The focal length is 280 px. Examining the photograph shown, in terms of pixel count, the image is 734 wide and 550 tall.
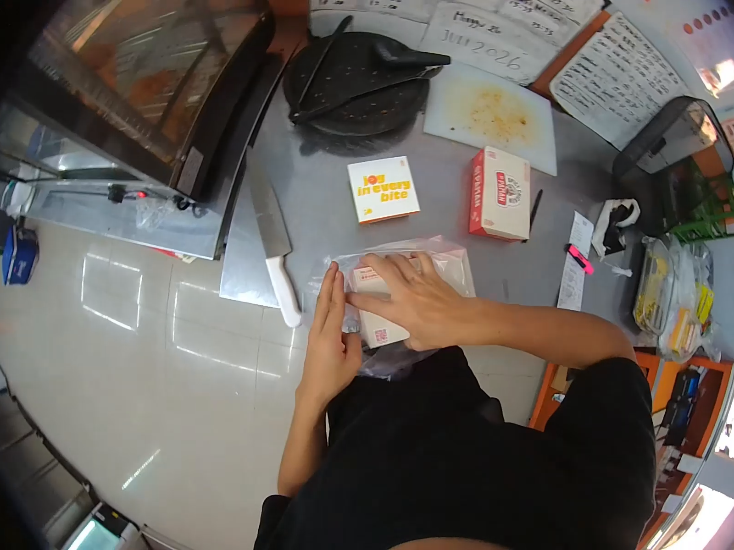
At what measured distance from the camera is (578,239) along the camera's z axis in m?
0.55

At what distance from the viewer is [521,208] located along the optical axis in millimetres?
473

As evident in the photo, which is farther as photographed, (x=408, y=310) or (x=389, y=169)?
(x=389, y=169)

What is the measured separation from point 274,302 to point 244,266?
0.299ft

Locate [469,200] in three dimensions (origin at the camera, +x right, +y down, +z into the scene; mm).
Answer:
(206, -153, 532)

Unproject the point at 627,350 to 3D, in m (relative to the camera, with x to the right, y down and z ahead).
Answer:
(0.316, 0.092, 0.225)

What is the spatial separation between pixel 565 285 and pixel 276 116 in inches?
29.86

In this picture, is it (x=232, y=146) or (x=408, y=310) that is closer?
(x=408, y=310)

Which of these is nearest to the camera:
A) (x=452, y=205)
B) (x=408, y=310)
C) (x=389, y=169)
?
(x=408, y=310)

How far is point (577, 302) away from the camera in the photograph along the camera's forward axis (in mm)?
539

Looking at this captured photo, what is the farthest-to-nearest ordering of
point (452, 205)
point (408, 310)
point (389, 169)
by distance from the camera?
point (452, 205), point (389, 169), point (408, 310)

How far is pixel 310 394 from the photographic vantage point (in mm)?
326

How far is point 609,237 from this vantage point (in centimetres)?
50.5

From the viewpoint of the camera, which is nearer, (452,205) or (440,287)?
(440,287)

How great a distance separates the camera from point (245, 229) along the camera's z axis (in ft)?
1.62

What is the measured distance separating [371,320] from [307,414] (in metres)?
0.15

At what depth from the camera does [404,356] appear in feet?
1.30

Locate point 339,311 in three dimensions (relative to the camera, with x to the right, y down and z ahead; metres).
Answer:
(-0.034, 0.043, 0.335)

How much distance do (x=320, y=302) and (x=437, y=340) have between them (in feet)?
0.49

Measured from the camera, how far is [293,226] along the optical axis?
19.99 inches

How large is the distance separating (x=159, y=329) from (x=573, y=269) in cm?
186.9

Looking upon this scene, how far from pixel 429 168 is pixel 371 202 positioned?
158 millimetres

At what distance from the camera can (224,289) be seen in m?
0.49
